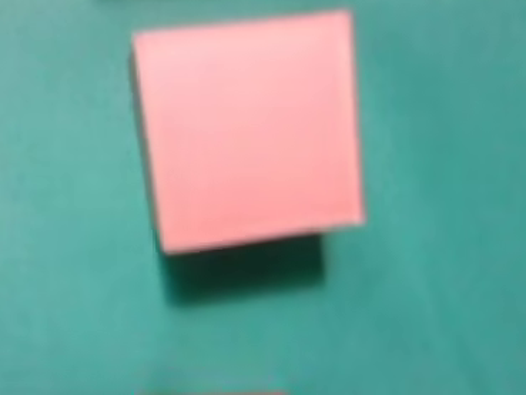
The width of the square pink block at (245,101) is 3.0 cm.
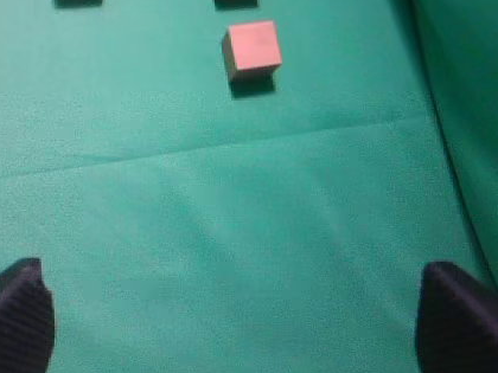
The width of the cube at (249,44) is 3.6 cm.
